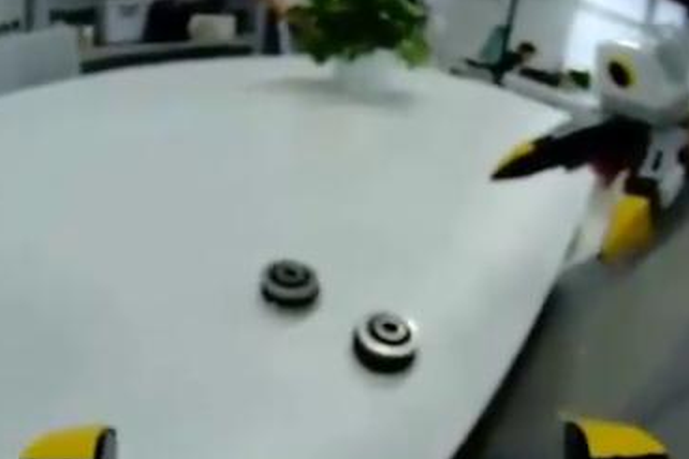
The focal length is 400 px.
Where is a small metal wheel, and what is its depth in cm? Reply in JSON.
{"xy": [386, 338], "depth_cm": 24.7}
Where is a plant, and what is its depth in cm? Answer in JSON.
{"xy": [345, 19], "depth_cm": 80.2}
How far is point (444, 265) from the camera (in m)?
0.36
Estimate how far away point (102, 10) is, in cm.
173.9
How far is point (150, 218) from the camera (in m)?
0.35
